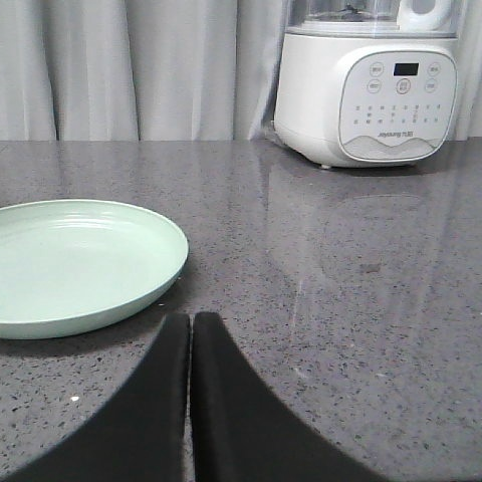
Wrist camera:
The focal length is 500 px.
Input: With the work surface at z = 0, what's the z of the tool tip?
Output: About 11.7 cm
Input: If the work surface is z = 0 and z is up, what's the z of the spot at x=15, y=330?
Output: About 2.3 cm
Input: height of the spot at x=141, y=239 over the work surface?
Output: About 1.7 cm
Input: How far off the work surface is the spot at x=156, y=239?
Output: About 2.0 cm
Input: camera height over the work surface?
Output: About 19.3 cm
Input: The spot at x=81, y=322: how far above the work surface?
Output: About 2.4 cm
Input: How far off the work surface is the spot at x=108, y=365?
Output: About 0.0 cm
